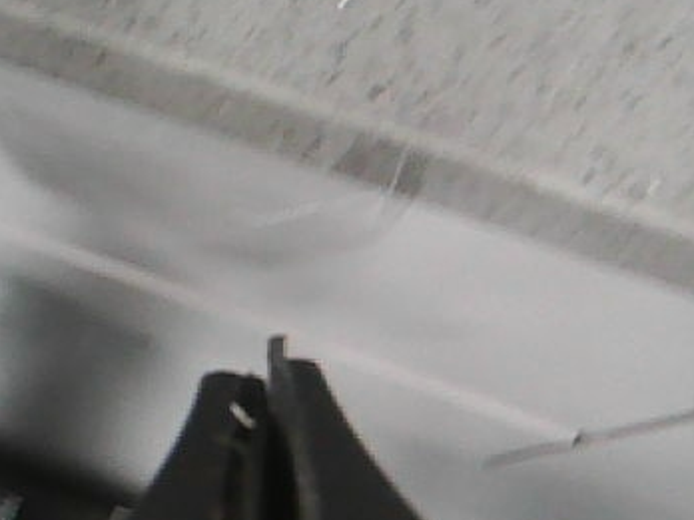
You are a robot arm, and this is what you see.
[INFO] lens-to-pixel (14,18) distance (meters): 0.232
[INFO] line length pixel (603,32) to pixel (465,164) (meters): 0.047
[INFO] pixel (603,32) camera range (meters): 0.237
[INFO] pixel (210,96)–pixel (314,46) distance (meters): 0.028
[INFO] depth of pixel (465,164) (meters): 0.229
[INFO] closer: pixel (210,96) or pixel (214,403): pixel (214,403)
